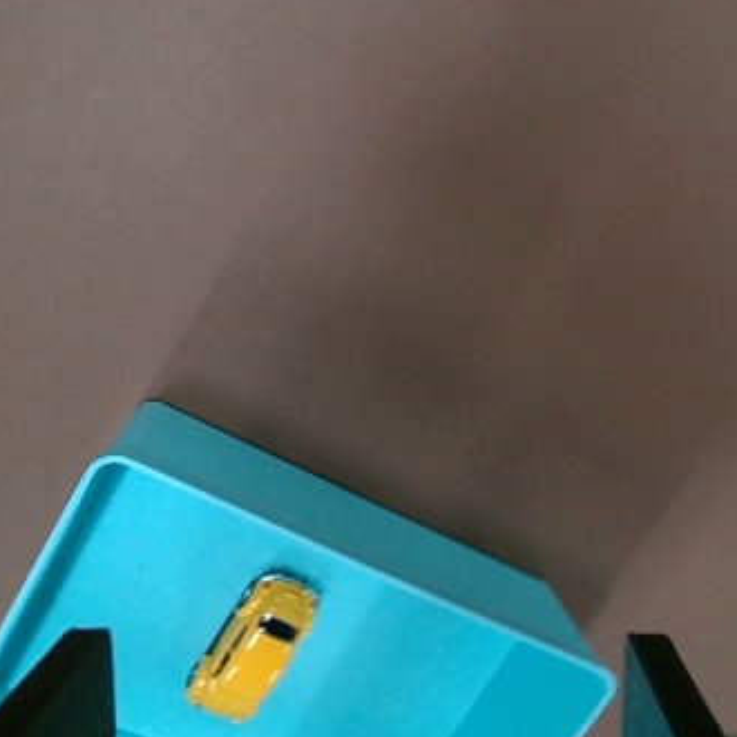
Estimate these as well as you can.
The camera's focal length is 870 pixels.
Horizontally, the yellow beetle car is offset from the gripper to the left.
The forward offset of the yellow beetle car from the gripper's fingertips along the gripper's axis is 35.4 centimeters.
To face the yellow beetle car head-on, the arm should shift in its camera frame down.
